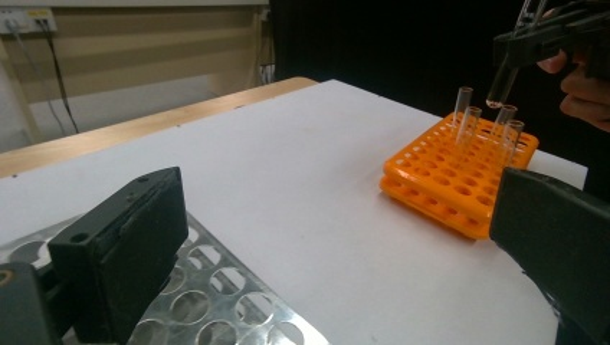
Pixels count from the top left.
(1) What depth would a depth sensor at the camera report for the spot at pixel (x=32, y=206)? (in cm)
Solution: 30.7cm
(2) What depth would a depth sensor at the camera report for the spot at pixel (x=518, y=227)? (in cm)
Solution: 8.2cm
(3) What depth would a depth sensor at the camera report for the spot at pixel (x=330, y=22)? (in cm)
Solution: 141.9cm
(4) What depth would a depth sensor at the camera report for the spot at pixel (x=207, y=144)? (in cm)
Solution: 43.7cm
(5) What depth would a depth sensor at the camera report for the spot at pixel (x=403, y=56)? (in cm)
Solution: 120.6cm
